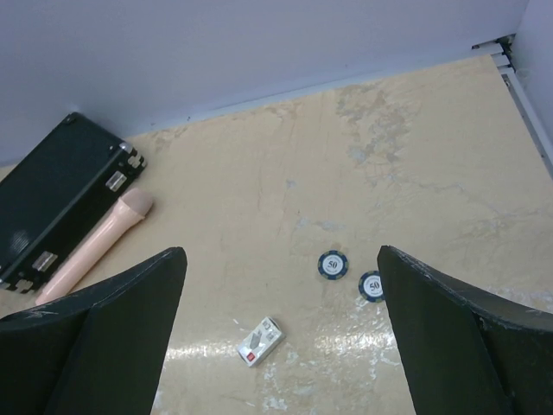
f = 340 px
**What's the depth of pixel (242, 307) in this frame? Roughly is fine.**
Around 18 inches

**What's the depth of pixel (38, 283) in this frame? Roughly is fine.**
Around 22 inches

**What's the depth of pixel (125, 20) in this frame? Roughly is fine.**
Around 20 inches

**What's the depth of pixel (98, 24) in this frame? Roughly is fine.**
Around 20 inches

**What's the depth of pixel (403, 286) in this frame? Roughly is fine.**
Around 5 inches

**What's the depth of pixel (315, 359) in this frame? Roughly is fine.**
Around 16 inches

